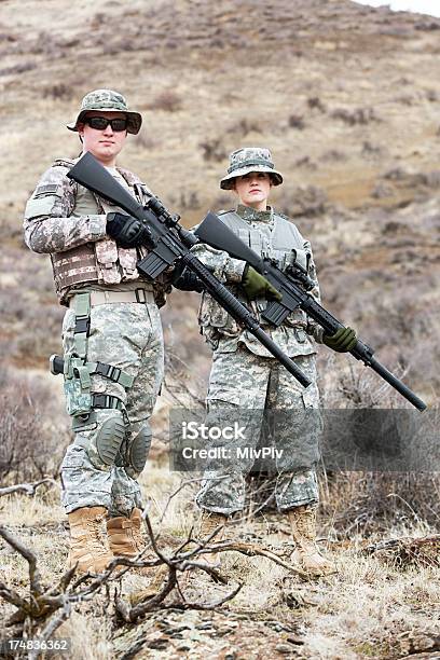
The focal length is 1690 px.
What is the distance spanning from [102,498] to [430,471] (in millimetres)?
4052

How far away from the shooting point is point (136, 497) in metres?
8.02

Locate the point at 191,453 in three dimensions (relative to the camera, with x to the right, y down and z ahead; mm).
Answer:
(-223, 965, 13180)

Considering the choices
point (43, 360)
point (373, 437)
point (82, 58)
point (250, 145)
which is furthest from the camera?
point (82, 58)

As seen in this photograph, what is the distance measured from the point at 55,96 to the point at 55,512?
5280cm

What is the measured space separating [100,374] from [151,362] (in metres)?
0.53

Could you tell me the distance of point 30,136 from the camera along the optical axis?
188 ft

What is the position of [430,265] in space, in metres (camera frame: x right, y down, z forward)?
(4.82, -1.47, 38.53)

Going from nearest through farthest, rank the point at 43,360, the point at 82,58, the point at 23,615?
the point at 23,615, the point at 43,360, the point at 82,58

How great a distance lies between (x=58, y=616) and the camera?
195 inches

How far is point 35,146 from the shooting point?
55.7 m

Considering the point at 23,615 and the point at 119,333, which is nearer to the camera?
the point at 23,615

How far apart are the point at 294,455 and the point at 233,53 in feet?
217

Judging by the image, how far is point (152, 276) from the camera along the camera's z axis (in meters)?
7.64

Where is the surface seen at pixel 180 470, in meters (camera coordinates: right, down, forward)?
(-0.32, 1.14, 13.66)

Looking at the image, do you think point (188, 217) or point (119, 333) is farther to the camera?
point (188, 217)

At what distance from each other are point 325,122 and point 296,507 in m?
54.4

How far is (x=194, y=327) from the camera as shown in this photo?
3045 cm

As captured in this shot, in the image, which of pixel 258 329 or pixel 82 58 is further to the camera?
pixel 82 58

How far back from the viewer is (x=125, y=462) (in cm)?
799

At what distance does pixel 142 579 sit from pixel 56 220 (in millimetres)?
1615

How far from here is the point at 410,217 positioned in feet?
151

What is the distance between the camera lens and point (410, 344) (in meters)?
23.2
